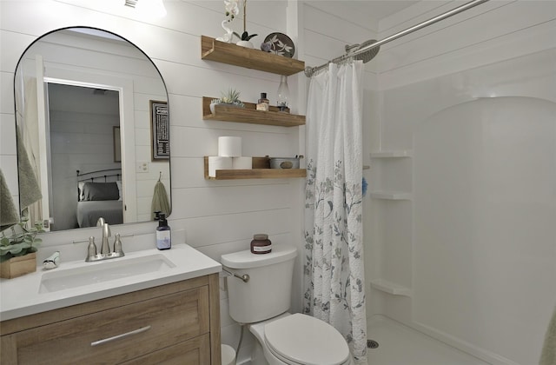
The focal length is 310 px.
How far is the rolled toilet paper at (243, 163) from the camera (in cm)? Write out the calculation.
Opposite edges: (232, 162), (252, 162)
True size ~ 11.3 cm
Size in the image = 252 - 232 = 20 px
Depth = focal length * true size / size in the image = 310 * 11.3 / 20 = 175.2 cm
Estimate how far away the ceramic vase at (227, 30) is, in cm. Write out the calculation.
Opposite edges: (228, 21), (221, 41)
True size ~ 12.2 cm
Size in the image = sqrt((228 - 221)**2 + (41 - 21)**2) = 21 px
Depth = focal length * true size / size in the image = 310 * 12.2 / 21 = 180.1 cm
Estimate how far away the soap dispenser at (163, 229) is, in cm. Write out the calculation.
Opposite edges: (163, 213), (163, 250)
True size ~ 18.5 cm
Size in the image = 250 - 213 = 37 px
Depth = focal length * true size / size in the image = 310 * 18.5 / 37 = 155.0 cm
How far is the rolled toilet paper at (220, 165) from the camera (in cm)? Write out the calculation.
Opposite edges: (208, 166), (232, 166)
True size ~ 13.3 cm
Size in the image = 232 - 208 = 24 px
Depth = focal length * true size / size in the image = 310 * 13.3 / 24 = 171.8 cm
